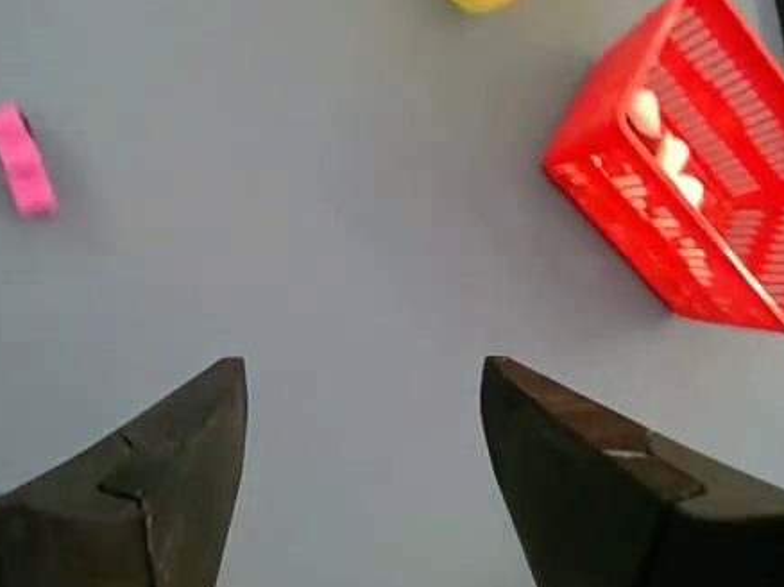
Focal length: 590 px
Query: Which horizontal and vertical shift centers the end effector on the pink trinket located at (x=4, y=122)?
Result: I'd say 10.5 cm left and 4.2 cm up.
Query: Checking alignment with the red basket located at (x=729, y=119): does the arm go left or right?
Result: From what I can see, right.
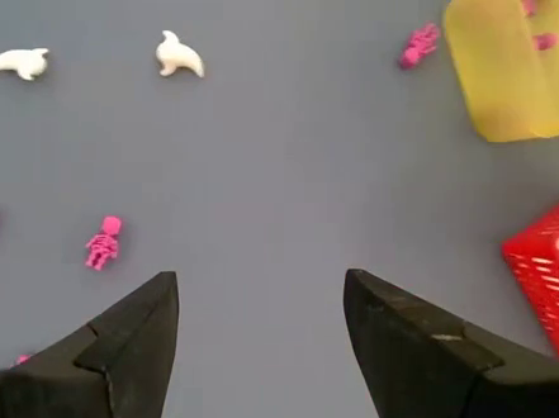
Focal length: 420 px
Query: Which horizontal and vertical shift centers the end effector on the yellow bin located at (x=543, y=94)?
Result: I'd say 17.7 cm right and 4.4 cm up.
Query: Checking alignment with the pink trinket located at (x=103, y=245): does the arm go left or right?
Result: From what I can see, left.
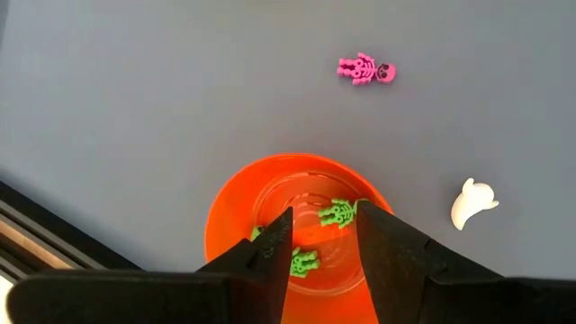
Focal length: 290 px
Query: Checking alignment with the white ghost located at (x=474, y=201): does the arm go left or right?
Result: From what I can see, right.
